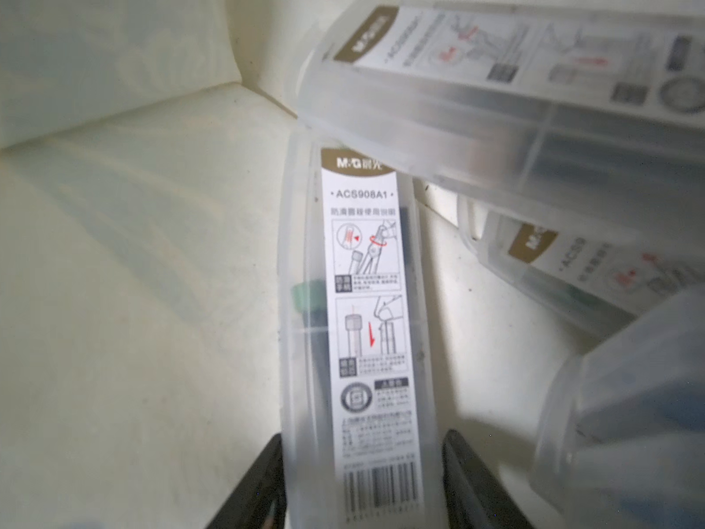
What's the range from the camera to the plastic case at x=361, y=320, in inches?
3.9 in
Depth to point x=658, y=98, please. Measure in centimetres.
6.1 cm
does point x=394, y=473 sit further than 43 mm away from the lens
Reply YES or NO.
YES
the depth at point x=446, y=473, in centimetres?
8.8 cm
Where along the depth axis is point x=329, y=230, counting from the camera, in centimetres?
10.4 cm
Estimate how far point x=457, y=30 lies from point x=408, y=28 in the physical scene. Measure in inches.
0.6 in
